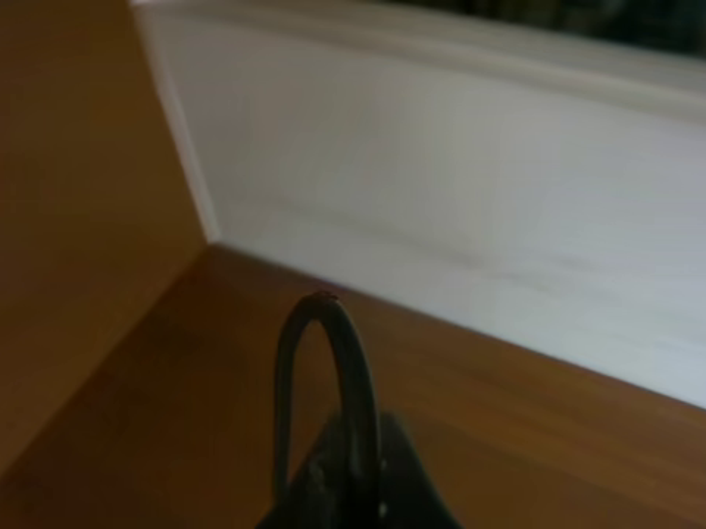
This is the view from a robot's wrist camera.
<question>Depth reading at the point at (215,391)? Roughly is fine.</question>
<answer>I'd say 62cm.</answer>
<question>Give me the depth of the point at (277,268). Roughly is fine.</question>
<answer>It's about 75cm away.</answer>
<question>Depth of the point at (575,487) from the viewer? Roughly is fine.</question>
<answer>The depth is 53cm.</answer>
